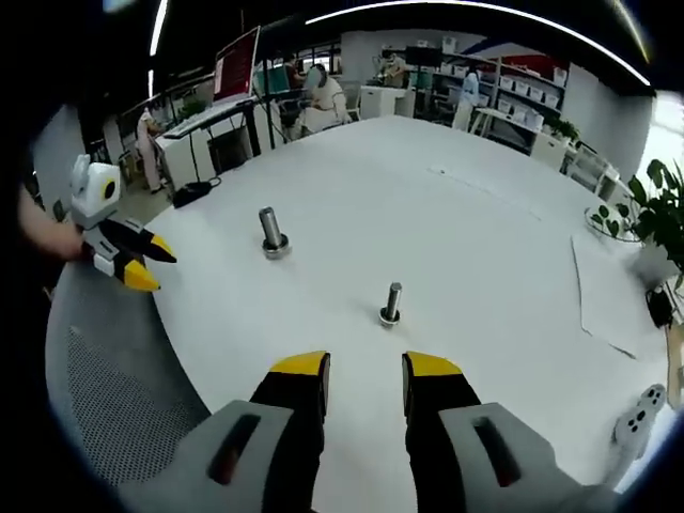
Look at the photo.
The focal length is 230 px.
**Could you estimate how far point (x=422, y=73) is from the camera?**
287.3 cm

**Find the distance between point (x=422, y=73) and point (x=213, y=342).**
443.2 cm

**I want to know how far point (x=426, y=113) is from the camera.**
359.4 cm

